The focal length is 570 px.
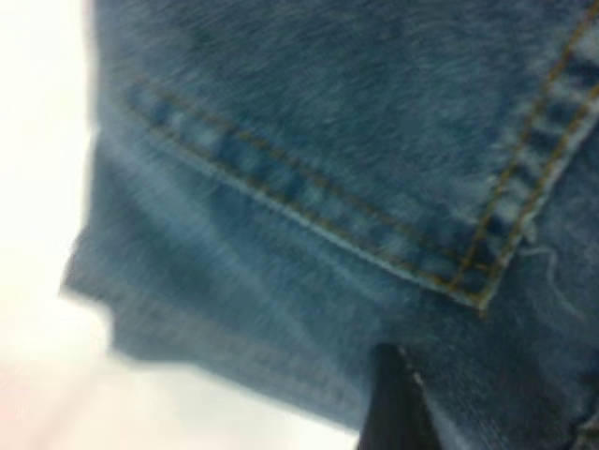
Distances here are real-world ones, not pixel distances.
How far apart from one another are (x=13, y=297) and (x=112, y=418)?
0.065 m

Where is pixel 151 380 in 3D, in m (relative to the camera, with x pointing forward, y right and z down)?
(0.220, -0.055, 0.057)

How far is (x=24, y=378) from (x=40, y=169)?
0.112m

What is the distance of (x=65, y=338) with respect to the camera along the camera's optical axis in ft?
0.757

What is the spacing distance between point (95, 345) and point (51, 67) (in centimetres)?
10.8

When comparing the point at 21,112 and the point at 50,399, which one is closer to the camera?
the point at 21,112

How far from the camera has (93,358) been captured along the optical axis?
0.751ft

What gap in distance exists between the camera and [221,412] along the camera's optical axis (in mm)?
212

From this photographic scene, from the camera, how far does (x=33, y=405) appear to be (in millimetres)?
262

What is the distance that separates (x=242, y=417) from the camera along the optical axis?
208mm

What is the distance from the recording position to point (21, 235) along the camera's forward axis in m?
0.213

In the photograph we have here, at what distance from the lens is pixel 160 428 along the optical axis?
0.231m

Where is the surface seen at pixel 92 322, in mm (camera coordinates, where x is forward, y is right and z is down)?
(219, -77, 35)

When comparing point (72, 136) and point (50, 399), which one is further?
point (50, 399)

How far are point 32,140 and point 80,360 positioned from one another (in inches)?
3.68

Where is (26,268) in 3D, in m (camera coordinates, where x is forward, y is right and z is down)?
(0.220, -0.103, 0.015)

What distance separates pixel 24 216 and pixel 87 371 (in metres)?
0.069

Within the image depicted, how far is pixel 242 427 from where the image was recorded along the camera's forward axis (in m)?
0.210

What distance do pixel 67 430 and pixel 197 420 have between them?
78 mm

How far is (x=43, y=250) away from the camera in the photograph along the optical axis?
0.696 ft
